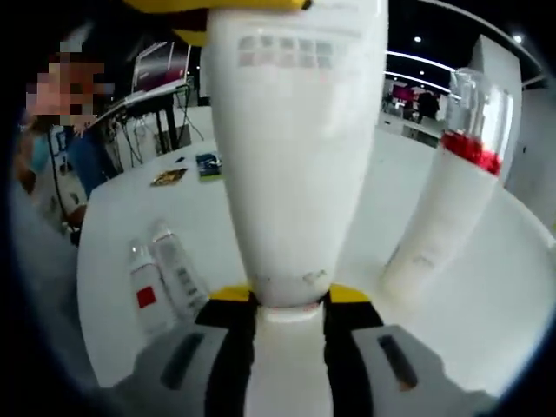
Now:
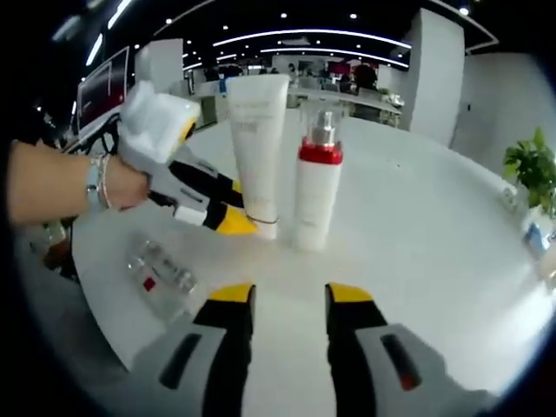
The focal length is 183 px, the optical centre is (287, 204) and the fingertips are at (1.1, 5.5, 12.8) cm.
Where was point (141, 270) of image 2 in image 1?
[143, 269]
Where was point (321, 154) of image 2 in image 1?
[475, 152]
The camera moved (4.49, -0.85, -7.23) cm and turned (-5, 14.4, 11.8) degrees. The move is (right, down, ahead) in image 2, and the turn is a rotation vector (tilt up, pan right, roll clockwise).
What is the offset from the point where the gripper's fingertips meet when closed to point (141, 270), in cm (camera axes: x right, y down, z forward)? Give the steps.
Same point in image 1: (143, 269)
Lens distortion: too large to triangulate
Depth by eye ≈ 14.8 cm
Right of the camera ≈ -16.7 cm
Down from the camera ≈ 7.6 cm
From the fingertips = (right, down, depth) − fingertips = (-16.7, 7.6, 14.8) − (1.1, 5.5, 12.8) = (-17.8, 2.1, 2.0) cm
Between the fingers? no
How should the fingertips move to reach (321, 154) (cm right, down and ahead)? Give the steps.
Same point in image 1: (475, 152)
Lens distortion: too large to triangulate
Depth by eye ≈ 13.8 cm
Right of the camera ≈ 2.7 cm
Down from the camera ≈ -3.9 cm
From the fingertips = (right, down, depth) − fingertips = (2.7, -3.9, 13.8) − (1.1, 5.5, 12.8) = (1.6, -9.4, 1.0) cm
Between the fingers? no
